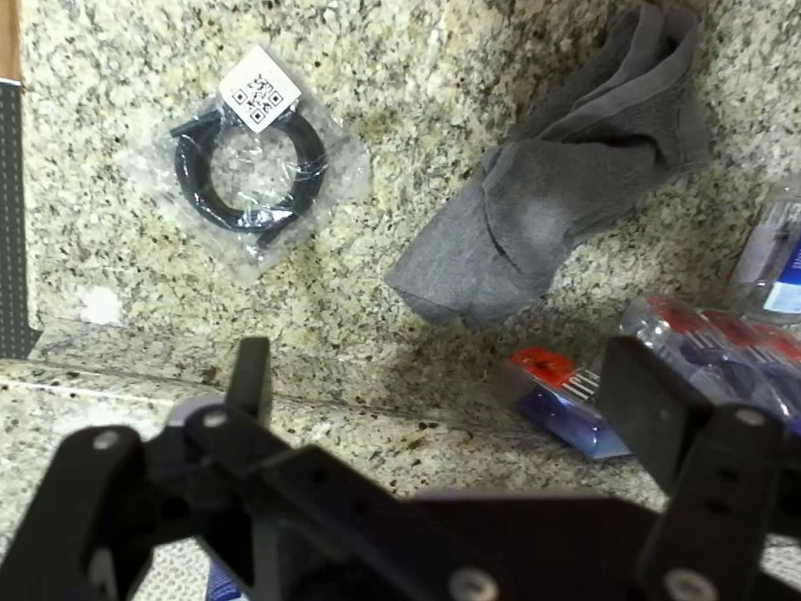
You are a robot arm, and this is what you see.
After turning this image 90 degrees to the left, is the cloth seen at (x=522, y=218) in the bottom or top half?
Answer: Top.
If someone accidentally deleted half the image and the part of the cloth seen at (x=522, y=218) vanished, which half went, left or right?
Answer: Right.
